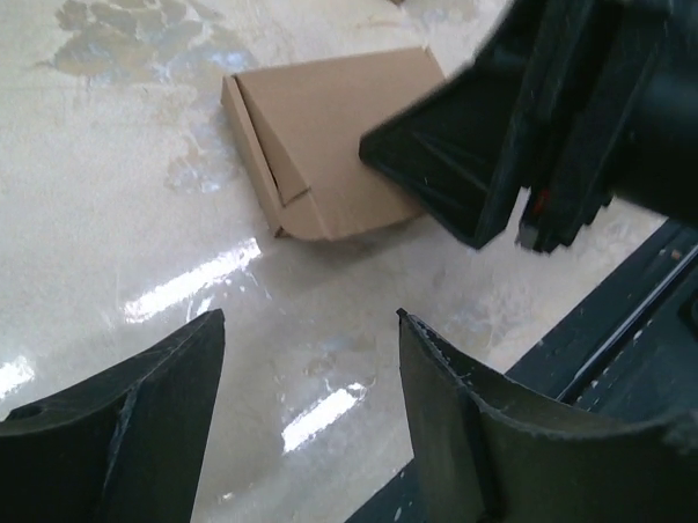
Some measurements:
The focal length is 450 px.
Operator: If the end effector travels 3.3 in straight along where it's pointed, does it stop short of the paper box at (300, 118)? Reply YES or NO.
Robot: YES
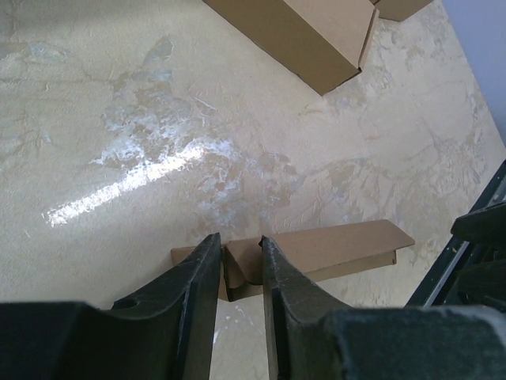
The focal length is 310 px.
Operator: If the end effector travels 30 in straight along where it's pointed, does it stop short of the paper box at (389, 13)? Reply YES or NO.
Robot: NO
